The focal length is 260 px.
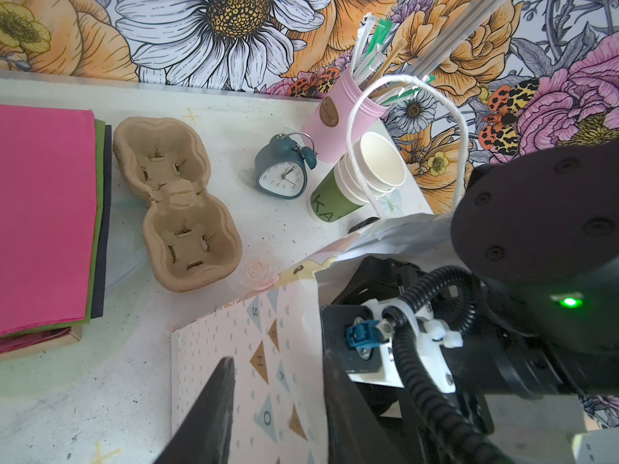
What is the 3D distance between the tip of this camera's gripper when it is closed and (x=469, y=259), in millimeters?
87

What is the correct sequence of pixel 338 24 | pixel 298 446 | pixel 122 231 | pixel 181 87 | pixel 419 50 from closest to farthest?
1. pixel 298 446
2. pixel 122 231
3. pixel 181 87
4. pixel 338 24
5. pixel 419 50

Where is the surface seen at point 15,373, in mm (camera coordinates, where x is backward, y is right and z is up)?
(-209, -266, -120)

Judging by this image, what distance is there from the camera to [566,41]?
0.586m

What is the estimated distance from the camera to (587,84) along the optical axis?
581 millimetres

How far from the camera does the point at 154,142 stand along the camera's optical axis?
0.323 m

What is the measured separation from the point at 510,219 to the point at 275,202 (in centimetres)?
37.5

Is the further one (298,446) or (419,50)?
(419,50)

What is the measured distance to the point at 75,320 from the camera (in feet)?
0.647

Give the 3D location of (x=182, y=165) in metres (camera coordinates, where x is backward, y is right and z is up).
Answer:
(-0.348, -0.181, 0.088)

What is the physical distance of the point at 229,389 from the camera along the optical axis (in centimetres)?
7.9

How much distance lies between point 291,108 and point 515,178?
1.778 feet

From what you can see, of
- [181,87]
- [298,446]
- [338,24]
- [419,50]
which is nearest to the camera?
[298,446]

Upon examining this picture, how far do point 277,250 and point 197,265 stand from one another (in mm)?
134

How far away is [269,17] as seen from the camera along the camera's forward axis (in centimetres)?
42.5

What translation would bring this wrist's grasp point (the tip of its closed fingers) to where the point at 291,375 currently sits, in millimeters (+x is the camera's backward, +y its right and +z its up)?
(-8, 5, -4)

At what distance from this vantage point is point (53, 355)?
0.228 meters

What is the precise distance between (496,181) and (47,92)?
487mm

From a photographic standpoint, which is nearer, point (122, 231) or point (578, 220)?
point (578, 220)

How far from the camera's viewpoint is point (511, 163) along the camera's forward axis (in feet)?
0.394

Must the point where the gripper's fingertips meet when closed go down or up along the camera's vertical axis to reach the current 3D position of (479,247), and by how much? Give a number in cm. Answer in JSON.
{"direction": "up", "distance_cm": 4.2}

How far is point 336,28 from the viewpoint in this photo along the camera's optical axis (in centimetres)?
51.4

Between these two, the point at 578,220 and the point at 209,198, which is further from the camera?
the point at 209,198

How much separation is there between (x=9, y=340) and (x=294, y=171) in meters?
0.361

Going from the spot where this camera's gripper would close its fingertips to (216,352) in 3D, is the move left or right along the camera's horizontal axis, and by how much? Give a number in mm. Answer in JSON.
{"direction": "left", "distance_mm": 50}

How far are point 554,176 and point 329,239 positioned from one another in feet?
1.293

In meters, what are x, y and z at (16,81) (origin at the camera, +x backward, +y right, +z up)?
(-0.285, -0.375, 0.180)
